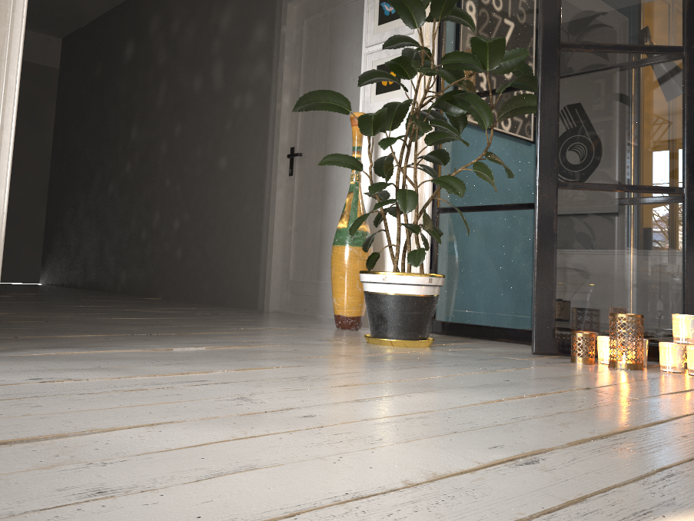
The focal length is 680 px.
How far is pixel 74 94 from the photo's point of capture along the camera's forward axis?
301 inches

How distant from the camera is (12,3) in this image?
2138 mm

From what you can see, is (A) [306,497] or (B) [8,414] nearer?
(A) [306,497]

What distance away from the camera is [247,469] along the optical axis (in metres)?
0.94

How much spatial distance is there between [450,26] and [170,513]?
3.28m

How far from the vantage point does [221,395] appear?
1481 mm

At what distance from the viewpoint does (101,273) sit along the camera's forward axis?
6.78m

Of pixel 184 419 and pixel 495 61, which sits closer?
pixel 184 419

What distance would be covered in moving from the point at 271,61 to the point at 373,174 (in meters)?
1.68

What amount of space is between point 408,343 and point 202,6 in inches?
163

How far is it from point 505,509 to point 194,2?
226 inches

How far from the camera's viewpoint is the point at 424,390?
1.68m

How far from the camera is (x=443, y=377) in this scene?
1.93 m

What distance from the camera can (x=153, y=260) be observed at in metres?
6.00

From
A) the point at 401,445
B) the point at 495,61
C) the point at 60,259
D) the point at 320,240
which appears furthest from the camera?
the point at 60,259

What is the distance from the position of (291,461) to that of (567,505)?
37 cm

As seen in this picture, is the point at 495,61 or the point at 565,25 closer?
the point at 565,25

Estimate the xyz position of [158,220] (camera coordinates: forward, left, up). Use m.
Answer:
(5.98, 1.67, 0.36)

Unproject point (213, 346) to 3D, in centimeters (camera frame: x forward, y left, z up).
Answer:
(236, 46, -30)

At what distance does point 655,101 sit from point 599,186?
40 cm

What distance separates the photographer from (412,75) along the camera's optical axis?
2881 millimetres

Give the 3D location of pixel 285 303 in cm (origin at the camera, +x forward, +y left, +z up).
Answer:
(478, 43, -30)

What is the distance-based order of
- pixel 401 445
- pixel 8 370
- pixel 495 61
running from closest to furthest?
pixel 401 445, pixel 8 370, pixel 495 61
